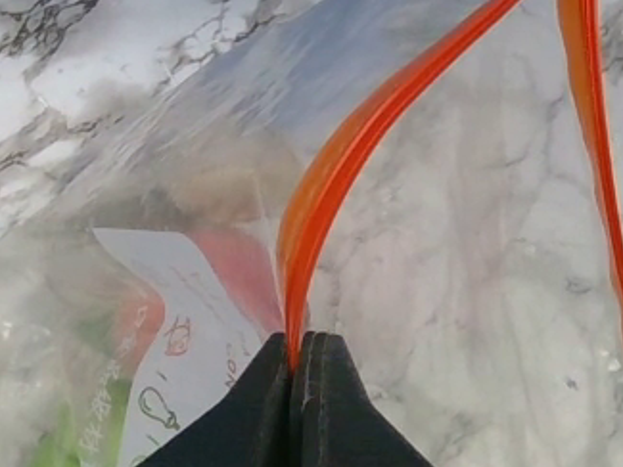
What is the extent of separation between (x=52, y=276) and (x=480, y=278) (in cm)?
19.1

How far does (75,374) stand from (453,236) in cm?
17.9

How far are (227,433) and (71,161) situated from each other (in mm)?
295

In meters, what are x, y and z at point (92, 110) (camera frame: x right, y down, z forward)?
(-0.098, -0.055, 0.378)

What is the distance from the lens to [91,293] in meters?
0.351

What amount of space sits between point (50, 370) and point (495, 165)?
22.5cm

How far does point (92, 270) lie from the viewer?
35.4cm

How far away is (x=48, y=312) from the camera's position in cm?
34.7

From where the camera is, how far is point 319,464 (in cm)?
8.5

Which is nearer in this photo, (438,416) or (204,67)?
(438,416)

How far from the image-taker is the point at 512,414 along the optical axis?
371 millimetres

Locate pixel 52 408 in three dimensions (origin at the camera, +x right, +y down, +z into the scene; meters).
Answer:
(-0.103, 0.070, 0.335)

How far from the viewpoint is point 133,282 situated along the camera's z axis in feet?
1.165

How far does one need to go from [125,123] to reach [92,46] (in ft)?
0.133

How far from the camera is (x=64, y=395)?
13.23 inches

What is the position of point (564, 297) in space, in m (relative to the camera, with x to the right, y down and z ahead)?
(0.121, 0.031, 0.392)

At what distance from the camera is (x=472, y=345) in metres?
0.377

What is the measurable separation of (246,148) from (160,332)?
3.64 inches

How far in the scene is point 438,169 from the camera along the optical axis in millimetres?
399
